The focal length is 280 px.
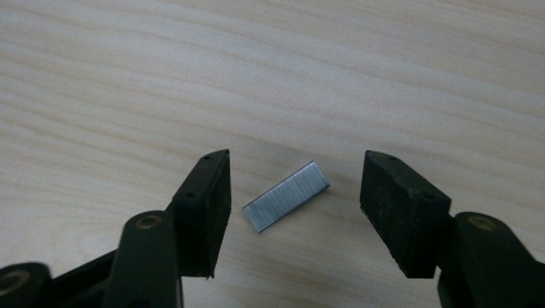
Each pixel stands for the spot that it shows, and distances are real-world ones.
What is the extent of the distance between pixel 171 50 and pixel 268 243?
0.101 meters

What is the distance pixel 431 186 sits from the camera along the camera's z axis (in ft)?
0.237

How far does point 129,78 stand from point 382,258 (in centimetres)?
14.3

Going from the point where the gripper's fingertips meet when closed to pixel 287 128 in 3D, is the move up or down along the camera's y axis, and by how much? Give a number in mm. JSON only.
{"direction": "up", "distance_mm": 18}

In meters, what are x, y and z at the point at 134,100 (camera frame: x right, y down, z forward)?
(-0.066, -0.025, 0.133)

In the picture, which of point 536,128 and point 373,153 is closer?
point 373,153

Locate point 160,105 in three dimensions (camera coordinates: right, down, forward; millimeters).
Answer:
(-53, -23, 132)

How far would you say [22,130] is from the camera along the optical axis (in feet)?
0.438

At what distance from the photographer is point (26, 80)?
0.447 ft

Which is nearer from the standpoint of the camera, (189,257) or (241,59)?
(189,257)

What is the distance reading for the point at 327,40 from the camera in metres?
0.132

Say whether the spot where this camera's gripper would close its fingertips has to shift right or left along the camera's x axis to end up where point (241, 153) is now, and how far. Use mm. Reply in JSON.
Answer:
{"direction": "left", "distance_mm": 23}

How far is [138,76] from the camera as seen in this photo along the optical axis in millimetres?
134

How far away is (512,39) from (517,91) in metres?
0.025

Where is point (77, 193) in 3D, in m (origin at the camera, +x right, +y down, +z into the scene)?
(-0.090, 0.018, 0.129)

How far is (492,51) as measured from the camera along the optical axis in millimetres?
129

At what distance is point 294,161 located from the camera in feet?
0.415

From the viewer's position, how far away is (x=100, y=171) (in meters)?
0.130

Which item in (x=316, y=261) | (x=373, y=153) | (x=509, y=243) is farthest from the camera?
(x=316, y=261)

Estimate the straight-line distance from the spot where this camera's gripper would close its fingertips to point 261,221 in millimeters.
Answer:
26

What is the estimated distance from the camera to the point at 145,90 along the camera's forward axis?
13.3 centimetres

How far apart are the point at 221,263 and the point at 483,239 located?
9.7 cm

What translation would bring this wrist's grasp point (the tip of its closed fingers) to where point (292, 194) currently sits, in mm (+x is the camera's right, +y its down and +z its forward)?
(0, 11, 5)

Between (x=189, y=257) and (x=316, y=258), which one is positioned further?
(x=316, y=258)

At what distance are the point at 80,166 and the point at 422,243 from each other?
14.2 cm

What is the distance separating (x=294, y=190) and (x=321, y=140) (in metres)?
0.027

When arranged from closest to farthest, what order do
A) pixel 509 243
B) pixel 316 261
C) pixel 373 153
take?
pixel 509 243
pixel 373 153
pixel 316 261
